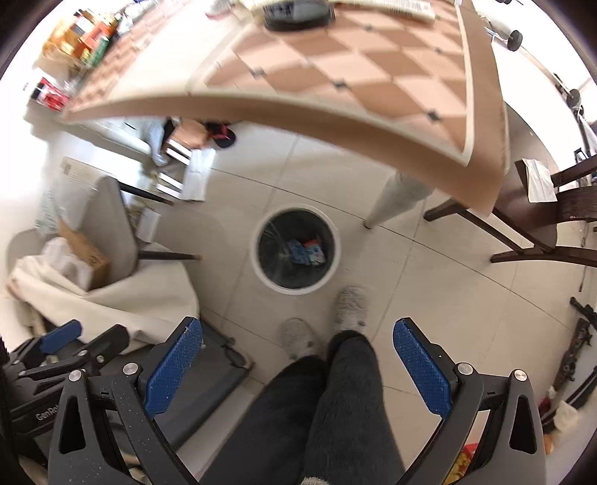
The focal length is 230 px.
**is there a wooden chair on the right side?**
yes, a dark brown one

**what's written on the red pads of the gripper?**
the pads are blue, with no readable writing

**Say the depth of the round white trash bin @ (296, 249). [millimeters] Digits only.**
815

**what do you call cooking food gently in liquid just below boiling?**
simmering

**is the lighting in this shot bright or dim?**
it's bright, with some areas near the edges looking washed out.

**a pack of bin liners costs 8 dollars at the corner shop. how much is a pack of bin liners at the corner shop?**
a pack of bin liners costs 8 dollars.

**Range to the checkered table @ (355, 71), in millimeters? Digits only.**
157

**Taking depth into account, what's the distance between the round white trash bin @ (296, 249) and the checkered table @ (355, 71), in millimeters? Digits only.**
678

